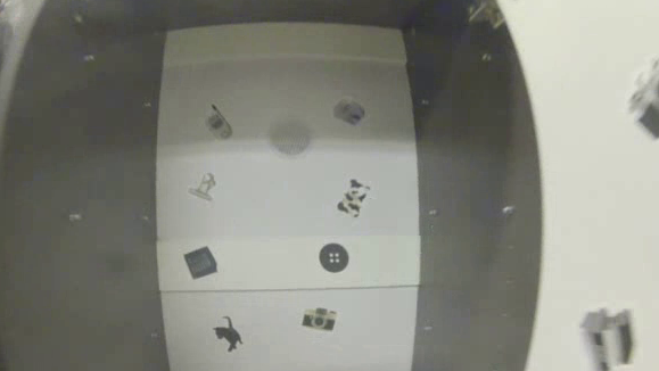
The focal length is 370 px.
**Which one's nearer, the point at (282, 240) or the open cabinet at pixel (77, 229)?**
open cabinet at pixel (77, 229)

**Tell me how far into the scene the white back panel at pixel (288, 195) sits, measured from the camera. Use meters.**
0.49

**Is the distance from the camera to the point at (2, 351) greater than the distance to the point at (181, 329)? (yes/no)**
No.

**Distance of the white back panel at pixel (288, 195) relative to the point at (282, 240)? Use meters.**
0.07

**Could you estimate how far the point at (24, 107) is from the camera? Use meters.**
0.18

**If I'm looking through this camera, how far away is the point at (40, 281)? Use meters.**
0.19

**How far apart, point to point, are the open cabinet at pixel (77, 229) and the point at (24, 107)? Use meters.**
0.13

